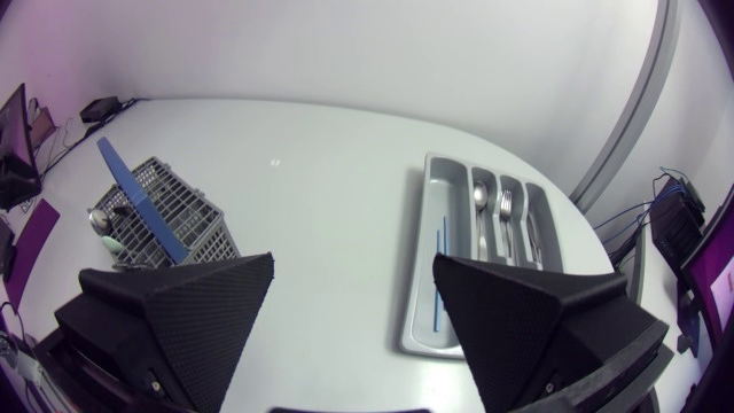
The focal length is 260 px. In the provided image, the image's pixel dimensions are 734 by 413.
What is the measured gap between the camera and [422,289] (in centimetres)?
35.6

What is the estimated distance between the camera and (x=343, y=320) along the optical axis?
0.319 meters

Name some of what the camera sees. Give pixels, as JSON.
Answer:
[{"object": "spoon", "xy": [478, 205]}, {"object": "blue stick", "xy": [437, 248]}]

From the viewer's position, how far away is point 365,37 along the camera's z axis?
563 mm

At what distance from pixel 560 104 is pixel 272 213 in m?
0.824

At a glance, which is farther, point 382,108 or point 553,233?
point 382,108

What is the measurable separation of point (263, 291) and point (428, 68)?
653mm

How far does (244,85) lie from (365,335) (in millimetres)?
732

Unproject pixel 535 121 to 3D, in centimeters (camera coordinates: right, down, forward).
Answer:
(53.9, -21.8, 63.2)

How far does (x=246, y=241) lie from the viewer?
38.9 cm

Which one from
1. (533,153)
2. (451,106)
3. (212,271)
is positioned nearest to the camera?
(212,271)

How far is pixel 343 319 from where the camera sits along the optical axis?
1.052 feet

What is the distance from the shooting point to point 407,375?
269mm

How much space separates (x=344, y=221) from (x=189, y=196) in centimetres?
24.9

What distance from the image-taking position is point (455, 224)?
443 mm

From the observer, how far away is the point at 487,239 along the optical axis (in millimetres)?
422

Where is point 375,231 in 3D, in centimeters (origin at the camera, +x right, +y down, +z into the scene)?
(3.2, 6.2, 42.7)

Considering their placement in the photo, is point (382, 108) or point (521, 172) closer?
point (521, 172)
